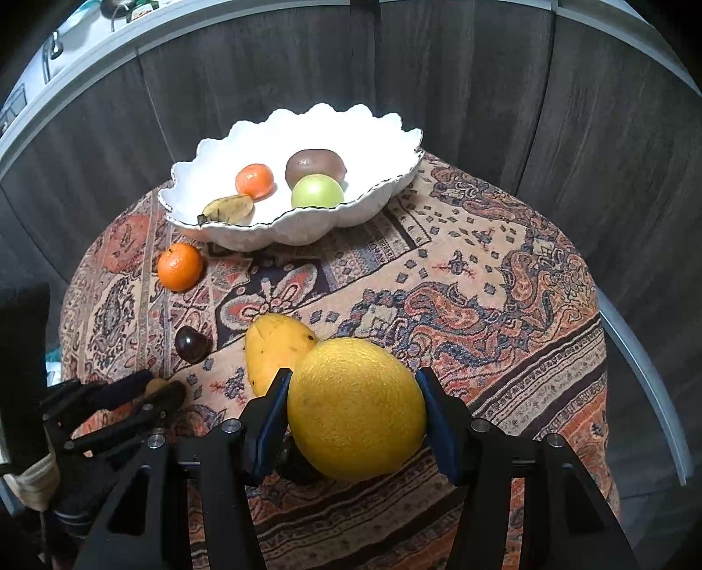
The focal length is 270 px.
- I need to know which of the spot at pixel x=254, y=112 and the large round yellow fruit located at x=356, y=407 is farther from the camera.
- The spot at pixel x=254, y=112
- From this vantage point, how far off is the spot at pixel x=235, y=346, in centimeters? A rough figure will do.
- 19 centimeters
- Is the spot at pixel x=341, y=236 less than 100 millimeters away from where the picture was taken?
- No
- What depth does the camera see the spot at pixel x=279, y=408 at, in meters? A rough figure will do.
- 0.09 meters
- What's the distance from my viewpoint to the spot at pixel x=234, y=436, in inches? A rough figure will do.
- 3 inches
